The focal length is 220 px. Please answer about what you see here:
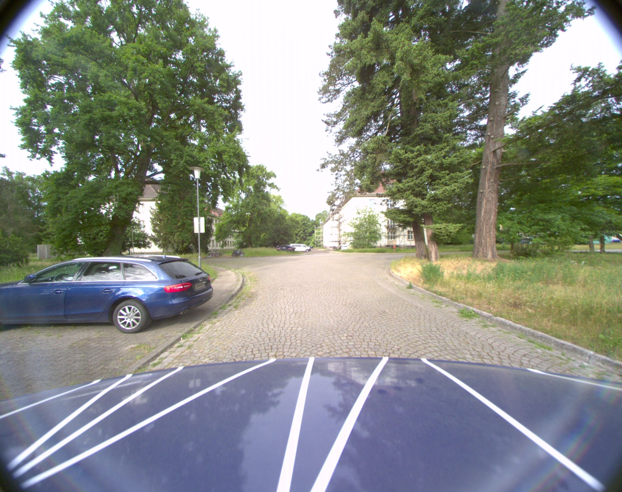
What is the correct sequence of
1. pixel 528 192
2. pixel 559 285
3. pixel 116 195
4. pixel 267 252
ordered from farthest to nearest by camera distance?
pixel 267 252 → pixel 116 195 → pixel 528 192 → pixel 559 285

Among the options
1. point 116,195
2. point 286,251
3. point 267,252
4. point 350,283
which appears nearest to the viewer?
point 350,283

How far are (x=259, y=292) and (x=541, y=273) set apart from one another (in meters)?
9.48

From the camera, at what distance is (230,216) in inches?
2164

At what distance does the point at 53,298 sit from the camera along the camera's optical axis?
159 inches

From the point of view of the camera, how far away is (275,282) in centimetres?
1037

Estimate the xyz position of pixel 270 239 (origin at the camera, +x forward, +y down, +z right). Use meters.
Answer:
(70.21, -2.83, -13.42)

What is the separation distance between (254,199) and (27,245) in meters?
38.9

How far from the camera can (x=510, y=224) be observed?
35.9 feet

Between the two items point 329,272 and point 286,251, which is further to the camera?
point 286,251

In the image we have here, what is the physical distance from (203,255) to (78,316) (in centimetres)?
3266

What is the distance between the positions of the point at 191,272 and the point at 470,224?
19066 millimetres

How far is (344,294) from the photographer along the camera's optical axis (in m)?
7.40

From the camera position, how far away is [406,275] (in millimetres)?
10424

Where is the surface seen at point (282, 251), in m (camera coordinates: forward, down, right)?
(37.82, 0.53, -5.14)

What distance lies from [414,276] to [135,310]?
9.54 metres

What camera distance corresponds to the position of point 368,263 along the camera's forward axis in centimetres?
1867

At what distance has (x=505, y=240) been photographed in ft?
36.4

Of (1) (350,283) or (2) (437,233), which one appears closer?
(1) (350,283)

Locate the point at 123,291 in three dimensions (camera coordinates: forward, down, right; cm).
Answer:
(409, 81, -354)

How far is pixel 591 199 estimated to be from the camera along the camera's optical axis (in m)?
15.8

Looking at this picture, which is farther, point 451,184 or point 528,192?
point 528,192

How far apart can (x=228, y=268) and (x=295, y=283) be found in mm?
8949
